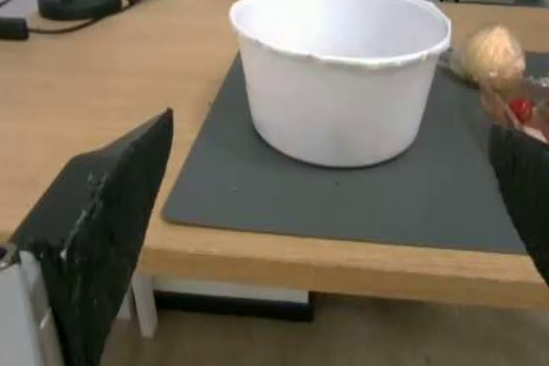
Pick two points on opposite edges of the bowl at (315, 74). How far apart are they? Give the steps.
True size ≈ 18.1 cm
Edge pixels: (243, 74), (434, 74)
Size in pixels = 434 − 243 = 191 px
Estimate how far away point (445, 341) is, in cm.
123.3
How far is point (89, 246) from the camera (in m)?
0.083
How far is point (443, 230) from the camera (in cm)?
33.4
